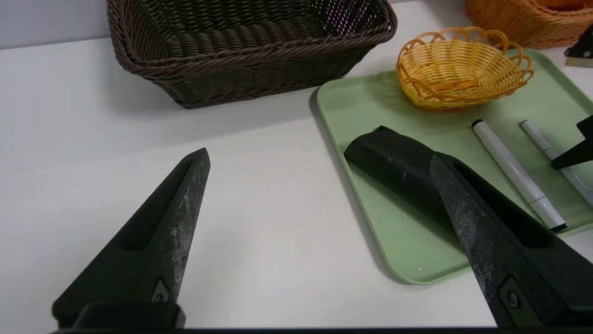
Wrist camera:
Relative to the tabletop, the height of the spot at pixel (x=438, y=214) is 2.7 cm.
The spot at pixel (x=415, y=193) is 3.0 cm above the tabletop.
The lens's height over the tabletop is 29.7 cm.
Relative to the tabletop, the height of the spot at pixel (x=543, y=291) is 22.9 cm.
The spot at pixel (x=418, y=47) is 4.3 cm above the tabletop.
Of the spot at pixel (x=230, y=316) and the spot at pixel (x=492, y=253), the spot at pixel (x=492, y=253) is higher.
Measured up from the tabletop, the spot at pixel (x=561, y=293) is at 23.2 cm.
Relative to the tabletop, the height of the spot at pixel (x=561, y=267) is 22.9 cm.
